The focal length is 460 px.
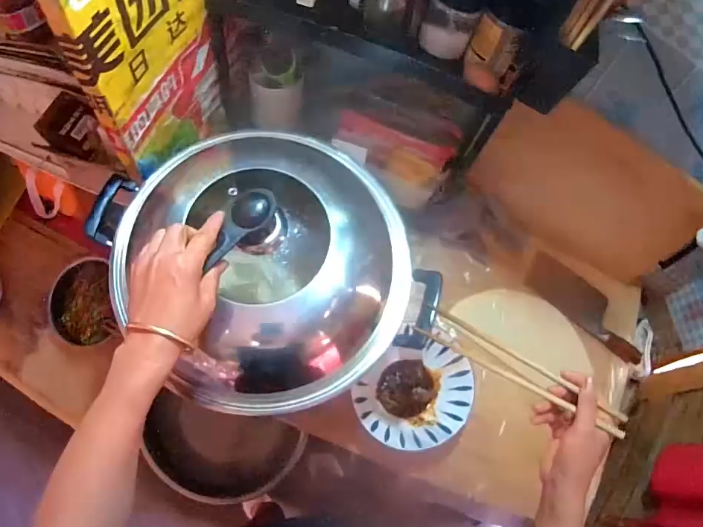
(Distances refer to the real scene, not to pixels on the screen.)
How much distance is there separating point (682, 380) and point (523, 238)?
56.7 cm

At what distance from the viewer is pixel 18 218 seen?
3.191ft

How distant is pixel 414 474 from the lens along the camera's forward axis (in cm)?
71.7

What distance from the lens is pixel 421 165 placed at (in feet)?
2.360

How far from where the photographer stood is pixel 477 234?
2.733 ft

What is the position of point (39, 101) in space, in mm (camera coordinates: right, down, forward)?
(-637, -352, 751)

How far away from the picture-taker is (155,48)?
0.465 metres

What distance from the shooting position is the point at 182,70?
550mm

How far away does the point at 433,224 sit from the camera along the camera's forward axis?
0.812m

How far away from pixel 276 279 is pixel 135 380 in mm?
328

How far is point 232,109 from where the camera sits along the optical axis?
0.738 meters

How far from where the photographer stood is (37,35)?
39.4 centimetres

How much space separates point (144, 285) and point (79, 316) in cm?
65.2

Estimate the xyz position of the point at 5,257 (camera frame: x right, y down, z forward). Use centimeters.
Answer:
(-86.9, -2.7, 91.9)

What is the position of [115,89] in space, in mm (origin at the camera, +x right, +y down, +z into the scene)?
(-250, -193, 423)
